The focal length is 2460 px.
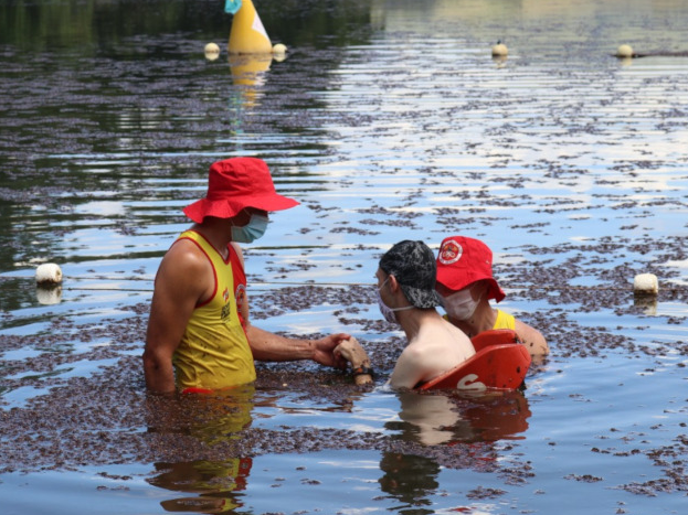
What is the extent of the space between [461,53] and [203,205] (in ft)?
155

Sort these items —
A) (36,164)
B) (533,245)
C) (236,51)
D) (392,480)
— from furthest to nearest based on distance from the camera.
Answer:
(236,51) > (36,164) > (533,245) > (392,480)

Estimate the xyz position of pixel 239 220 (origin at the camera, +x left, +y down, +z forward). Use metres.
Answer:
(0.61, -0.22, 14.26)

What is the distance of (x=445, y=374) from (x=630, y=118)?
2352 centimetres

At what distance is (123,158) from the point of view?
32.7 m

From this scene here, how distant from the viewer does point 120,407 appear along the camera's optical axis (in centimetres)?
1489

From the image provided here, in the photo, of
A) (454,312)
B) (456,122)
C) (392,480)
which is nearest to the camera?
(392,480)

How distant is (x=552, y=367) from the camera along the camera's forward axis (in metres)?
16.3

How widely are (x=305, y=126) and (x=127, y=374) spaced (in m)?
22.4

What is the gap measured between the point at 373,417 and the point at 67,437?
191cm

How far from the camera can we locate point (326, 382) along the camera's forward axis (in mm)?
16066

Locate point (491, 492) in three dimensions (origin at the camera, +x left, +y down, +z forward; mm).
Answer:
(-752, 1195, 12462)

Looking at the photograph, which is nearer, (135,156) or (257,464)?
(257,464)

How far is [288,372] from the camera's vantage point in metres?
16.4

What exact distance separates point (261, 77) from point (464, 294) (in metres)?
36.6

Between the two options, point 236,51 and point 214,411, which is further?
point 236,51

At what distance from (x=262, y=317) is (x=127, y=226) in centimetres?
596

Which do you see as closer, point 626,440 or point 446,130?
point 626,440

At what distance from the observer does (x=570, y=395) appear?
15.3 metres

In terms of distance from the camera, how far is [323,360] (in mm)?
16187

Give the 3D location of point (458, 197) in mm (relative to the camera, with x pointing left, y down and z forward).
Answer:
(-1264, -656, 27043)

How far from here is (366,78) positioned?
2008 inches

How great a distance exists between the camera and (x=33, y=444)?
13721mm
